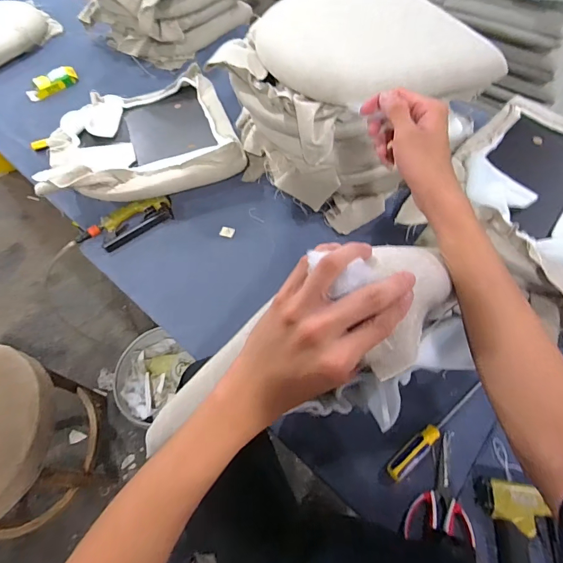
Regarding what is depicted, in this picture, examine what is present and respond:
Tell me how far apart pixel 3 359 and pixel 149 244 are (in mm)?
519

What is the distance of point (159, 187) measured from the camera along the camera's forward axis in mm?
937

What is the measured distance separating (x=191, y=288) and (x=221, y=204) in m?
0.248

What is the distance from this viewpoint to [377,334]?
276mm

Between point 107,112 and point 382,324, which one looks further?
point 107,112

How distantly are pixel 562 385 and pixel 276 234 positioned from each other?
2.339 ft

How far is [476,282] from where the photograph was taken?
1.146 ft

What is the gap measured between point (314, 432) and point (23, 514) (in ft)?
4.263

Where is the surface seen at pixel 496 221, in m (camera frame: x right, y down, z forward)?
(0.419, -0.120, 0.729)

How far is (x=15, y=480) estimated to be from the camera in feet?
3.152

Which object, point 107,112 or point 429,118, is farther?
point 107,112

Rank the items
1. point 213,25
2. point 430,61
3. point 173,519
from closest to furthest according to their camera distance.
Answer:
point 173,519 < point 430,61 < point 213,25

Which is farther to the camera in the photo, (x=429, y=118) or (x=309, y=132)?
(x=309, y=132)

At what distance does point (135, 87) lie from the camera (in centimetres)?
127.2

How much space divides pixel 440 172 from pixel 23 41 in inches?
67.62

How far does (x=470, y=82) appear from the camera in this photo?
76.5cm

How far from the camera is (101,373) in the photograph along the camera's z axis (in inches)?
64.65

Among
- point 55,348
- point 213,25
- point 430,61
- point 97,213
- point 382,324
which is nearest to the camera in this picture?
point 382,324

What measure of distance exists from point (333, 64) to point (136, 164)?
1.855 ft

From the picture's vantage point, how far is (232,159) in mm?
932

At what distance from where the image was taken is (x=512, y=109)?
2.959ft

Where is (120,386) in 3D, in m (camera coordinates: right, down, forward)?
(-0.503, 0.318, 1.269)

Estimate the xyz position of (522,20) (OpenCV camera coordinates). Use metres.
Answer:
(0.768, -0.832, 1.101)
